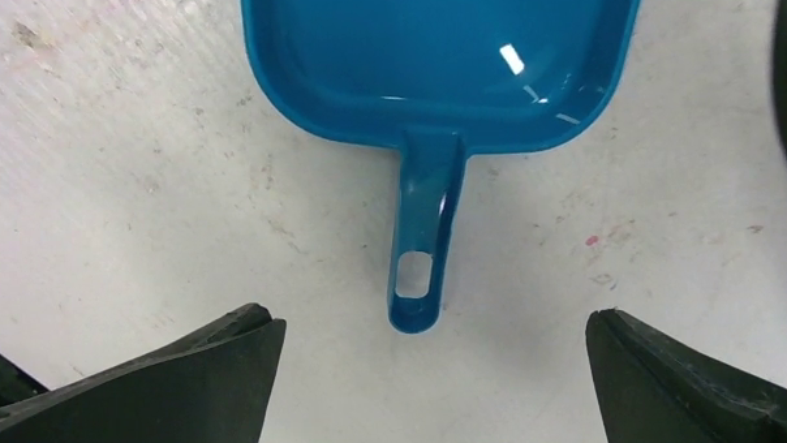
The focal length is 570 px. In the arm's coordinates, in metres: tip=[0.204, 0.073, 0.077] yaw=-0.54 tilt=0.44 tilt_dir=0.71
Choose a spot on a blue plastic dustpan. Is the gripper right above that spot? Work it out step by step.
Blue plastic dustpan: at (437, 46)
Going straight down, the gripper lands at: (408, 225)
Offset right in the picture ≈ 0.012 m
Offset up in the picture ≈ 0.061 m
Picture right, in the arm's axes = (cos(yaw), sin(yaw)) = (cos(-0.54), sin(-0.54)) = (0.858, -0.514)
Picture up, in the arm's axes = (-sin(yaw), cos(yaw)) = (0.514, 0.858)
Move = offset right × picture right + offset up × picture up = 0.012 × (0.858, -0.514) + 0.061 × (0.514, 0.858) = (0.042, 0.046) m
Goal = tip + move = (0.204, 0.073) + (0.042, 0.046) = (0.246, 0.119) m
Length of the move = √(0.042² + 0.046²) = 0.062 m
Lined up (within 0.02 m)? 0.062 ≥ 0.02, so no
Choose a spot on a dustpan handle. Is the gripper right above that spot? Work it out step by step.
Dustpan handle: at (433, 154)
Going straight down, the gripper lands at: (408, 225)
Offset right in the picture ≈ 0.008 m
Offset up in the picture ≈ 0.027 m
Picture right, in the arm's axes = (cos(yaw), sin(yaw)) = (cos(-0.54), sin(-0.54)) = (0.858, -0.514)
Picture up, in the arm's axes = (-sin(yaw), cos(yaw)) = (0.514, 0.858)
Move = offset right × picture right + offset up × picture up = 0.008 × (0.858, -0.514) + 0.027 × (0.514, 0.858) = (0.021, 0.019) m
Goal = tip + move = (0.204, 0.073) + (0.021, 0.019) = (0.225, 0.092) m
Length of the move = √(0.021² + 0.019²) = 0.028 m
Lined up (within 0.02 m)? 0.028 ≥ 0.02, so no
